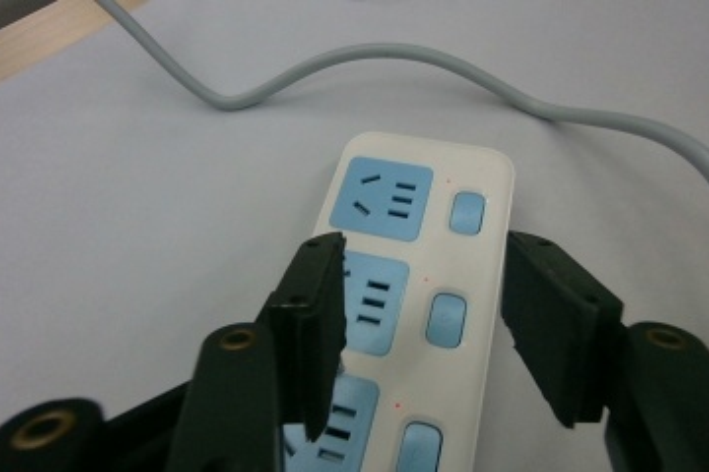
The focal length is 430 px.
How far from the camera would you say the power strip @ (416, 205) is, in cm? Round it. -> Close to 17 centimeters.
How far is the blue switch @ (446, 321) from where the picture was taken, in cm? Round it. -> Maybe 14 centimeters.
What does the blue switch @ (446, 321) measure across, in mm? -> About 11 millimeters across.
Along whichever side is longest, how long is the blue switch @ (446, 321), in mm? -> Roughly 17 millimeters at its longest.
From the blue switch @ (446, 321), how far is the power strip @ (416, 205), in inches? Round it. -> ~2 inches
